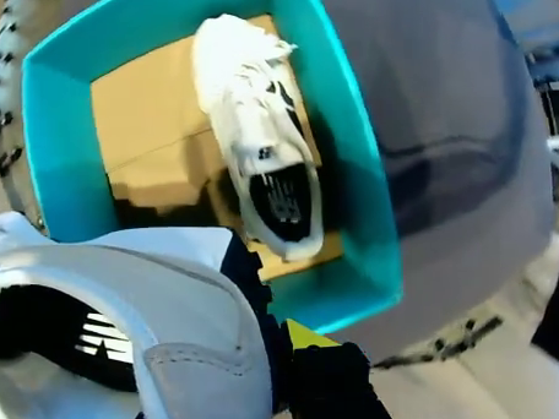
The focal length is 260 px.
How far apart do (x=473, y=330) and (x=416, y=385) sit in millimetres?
729

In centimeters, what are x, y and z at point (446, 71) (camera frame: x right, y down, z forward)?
(28.9, -23.8, 32.9)

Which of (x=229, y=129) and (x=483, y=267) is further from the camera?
(x=483, y=267)

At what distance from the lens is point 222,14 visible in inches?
10.05

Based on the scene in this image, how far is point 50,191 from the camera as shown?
0.182m

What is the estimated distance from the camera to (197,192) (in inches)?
12.28

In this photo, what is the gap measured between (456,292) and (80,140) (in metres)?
0.647

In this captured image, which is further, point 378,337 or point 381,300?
point 378,337

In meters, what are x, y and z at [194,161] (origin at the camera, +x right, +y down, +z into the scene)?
(-0.105, -0.061, 0.306)

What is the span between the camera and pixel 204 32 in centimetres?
22.9

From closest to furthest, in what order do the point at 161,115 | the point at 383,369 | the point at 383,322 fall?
1. the point at 161,115
2. the point at 383,322
3. the point at 383,369

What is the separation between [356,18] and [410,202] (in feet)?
0.960

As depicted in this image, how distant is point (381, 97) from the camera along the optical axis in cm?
32.5

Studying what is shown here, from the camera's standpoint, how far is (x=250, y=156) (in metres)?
0.210

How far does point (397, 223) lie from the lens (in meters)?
0.354

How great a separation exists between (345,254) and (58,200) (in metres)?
0.350

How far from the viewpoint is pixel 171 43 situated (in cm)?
27.9
